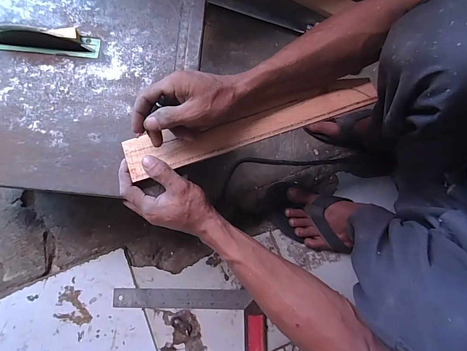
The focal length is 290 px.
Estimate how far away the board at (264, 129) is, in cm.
40.7
